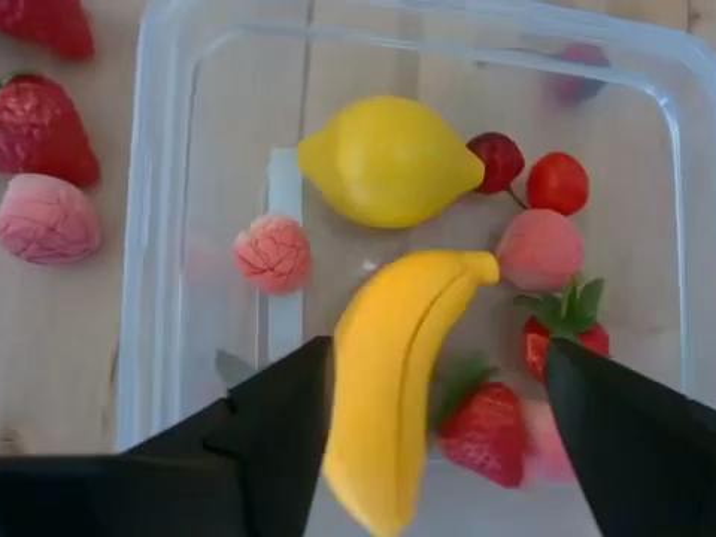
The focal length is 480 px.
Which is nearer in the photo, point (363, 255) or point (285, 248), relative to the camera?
point (285, 248)

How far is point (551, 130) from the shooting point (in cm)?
20.4

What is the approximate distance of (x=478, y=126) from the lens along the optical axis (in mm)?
199

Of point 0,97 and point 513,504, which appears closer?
point 0,97

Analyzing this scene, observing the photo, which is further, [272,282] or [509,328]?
[509,328]

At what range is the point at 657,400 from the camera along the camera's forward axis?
0.071m

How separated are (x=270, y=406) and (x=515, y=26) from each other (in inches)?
7.85

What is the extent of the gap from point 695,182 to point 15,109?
0.876 feet

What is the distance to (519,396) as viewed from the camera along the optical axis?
18.6cm

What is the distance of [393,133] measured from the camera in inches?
5.94

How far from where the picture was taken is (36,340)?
0.167 m

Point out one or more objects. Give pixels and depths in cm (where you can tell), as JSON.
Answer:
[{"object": "yellow toy banana", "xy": [385, 379], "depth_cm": 14.7}, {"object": "clear squarish plastic tupperware", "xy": [155, 224]}]

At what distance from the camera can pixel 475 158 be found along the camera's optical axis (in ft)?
0.541

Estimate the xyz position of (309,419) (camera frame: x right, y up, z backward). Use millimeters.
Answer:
(-8, -26, -84)

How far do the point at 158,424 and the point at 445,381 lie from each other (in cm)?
10.4

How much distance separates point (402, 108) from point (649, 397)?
0.114 metres

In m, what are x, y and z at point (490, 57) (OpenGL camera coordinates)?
(0.056, 0.090, -0.202)

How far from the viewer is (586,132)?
0.207 m
